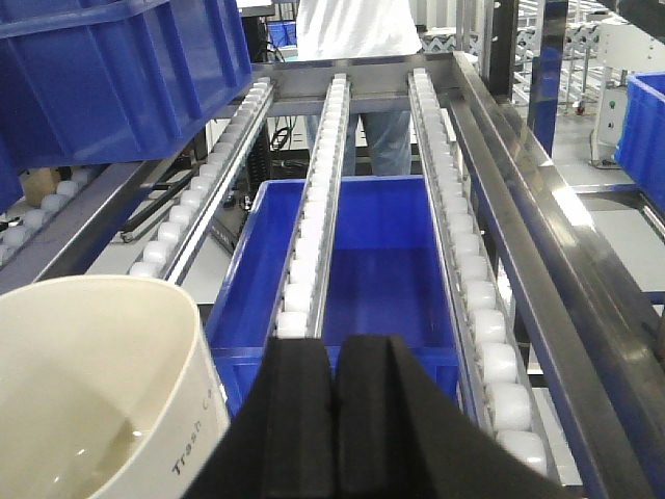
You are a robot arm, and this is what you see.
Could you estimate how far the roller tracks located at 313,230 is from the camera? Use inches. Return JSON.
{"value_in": 20.1}
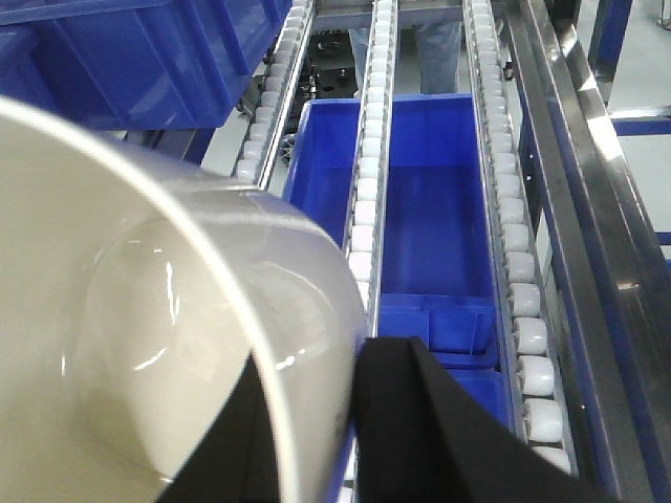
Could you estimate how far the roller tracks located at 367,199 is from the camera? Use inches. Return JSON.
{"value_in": 22.0}
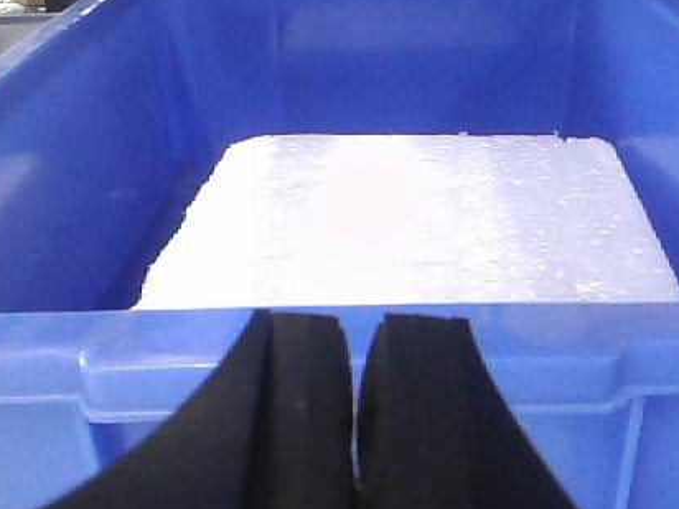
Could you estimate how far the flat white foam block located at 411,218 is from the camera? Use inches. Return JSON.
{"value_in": 16.6}
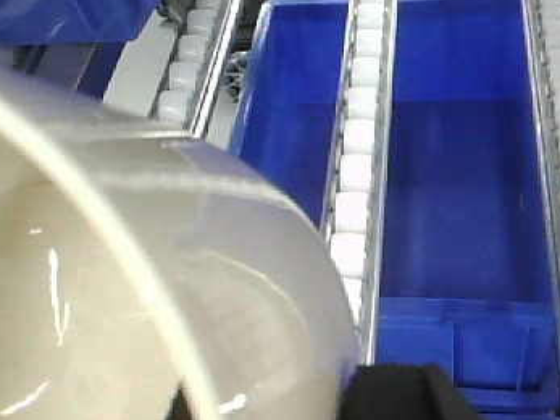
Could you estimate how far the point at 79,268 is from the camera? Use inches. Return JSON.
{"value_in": 6.5}
